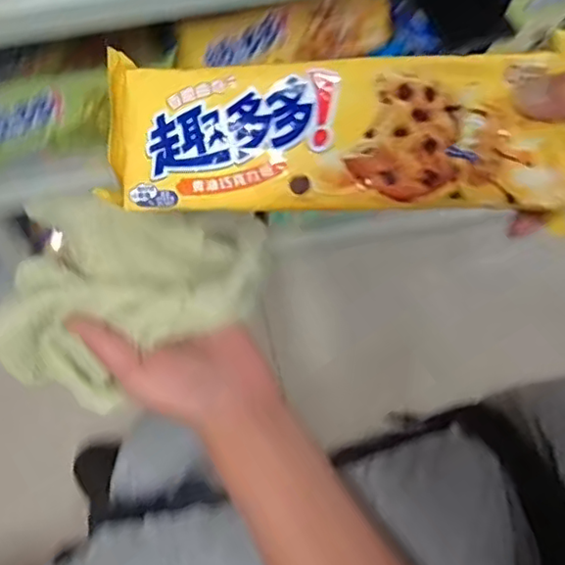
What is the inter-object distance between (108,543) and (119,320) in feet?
0.558

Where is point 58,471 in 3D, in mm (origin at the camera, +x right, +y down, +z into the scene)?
(-409, 338, 1154)

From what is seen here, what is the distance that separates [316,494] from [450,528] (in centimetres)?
11.1

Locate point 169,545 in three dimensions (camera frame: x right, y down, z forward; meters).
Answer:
(-0.066, 0.147, 0.377)

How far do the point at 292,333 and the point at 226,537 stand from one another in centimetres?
62.9

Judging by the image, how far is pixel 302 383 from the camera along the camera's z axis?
1007 millimetres

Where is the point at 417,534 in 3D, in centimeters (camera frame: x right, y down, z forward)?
(7.6, 14.5, 41.2)

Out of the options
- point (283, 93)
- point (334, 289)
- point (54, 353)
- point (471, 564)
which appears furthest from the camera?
point (334, 289)

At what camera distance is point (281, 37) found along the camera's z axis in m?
0.584

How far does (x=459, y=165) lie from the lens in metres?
0.285

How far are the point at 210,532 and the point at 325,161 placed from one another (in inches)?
8.72

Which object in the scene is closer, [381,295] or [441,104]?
[441,104]

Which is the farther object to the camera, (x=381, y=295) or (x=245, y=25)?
(x=381, y=295)

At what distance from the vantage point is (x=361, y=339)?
100.1 centimetres

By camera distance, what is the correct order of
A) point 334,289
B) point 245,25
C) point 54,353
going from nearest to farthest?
point 54,353 < point 245,25 < point 334,289

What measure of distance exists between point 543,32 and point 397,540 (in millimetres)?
508

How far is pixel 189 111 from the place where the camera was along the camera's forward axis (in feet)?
0.932

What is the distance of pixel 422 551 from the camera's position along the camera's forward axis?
40.8 cm

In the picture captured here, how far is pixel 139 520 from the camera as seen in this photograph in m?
0.405

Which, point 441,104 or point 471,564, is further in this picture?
point 471,564

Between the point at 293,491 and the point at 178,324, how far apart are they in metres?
0.105

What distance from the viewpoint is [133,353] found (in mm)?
345

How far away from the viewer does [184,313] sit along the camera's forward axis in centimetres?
34.5
